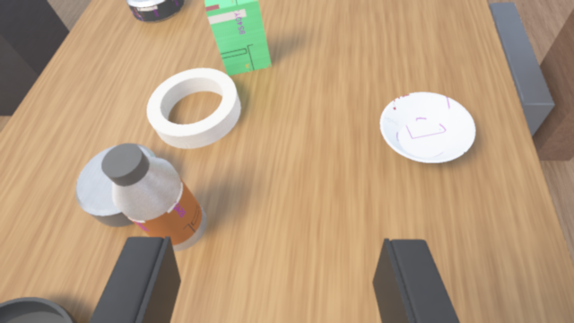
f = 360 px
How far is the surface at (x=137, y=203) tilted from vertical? 30°
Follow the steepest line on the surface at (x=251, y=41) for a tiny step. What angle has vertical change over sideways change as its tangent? 90°
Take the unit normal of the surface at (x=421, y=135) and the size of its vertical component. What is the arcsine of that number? 90°
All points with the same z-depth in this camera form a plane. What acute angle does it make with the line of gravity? 55°
